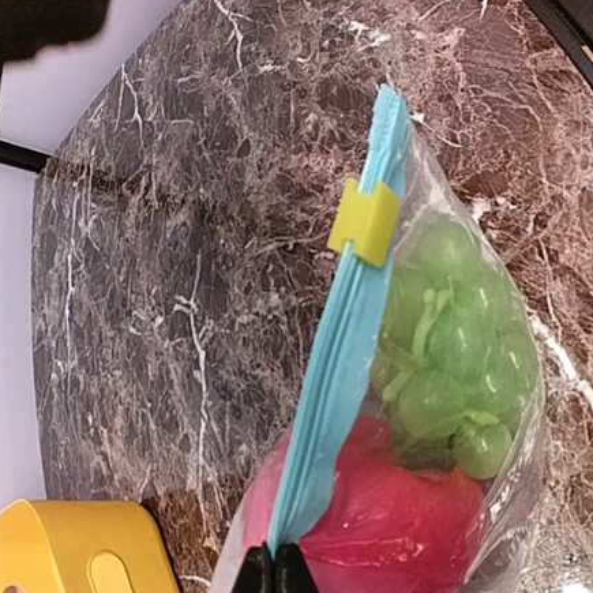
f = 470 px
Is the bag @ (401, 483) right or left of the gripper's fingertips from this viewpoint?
right
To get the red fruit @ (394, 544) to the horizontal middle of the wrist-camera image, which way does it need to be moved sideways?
left
